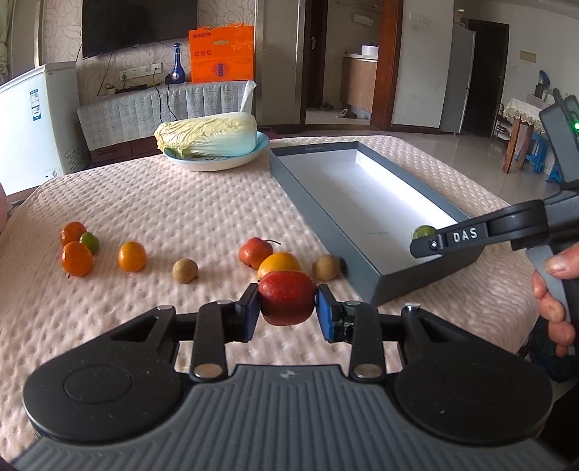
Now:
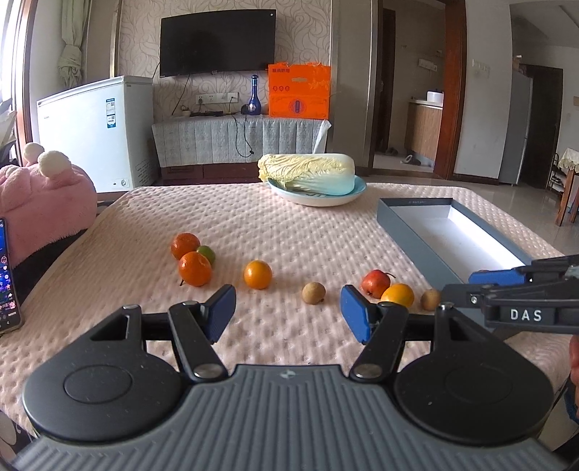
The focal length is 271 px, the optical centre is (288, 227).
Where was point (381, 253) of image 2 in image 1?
[275, 215]
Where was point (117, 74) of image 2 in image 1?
[41, 64]
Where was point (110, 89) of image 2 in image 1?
[32, 81]
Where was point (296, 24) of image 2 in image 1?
out of view
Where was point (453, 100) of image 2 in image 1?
[389, 52]
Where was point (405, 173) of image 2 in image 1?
[340, 127]
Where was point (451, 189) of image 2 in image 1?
[374, 138]
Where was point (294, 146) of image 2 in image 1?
[219, 110]
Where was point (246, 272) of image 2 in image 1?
[119, 255]
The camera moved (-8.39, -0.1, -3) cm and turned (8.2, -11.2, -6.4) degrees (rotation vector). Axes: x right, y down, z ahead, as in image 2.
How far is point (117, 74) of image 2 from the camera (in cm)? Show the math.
Same point in image 1: (41, 64)
Lens distortion: too large to triangulate
Estimated depth ≈ 173.0 cm
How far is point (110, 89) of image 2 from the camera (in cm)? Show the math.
Same point in image 1: (32, 81)
Lens distortion: too large to triangulate
Estimated depth ≈ 127.1 cm
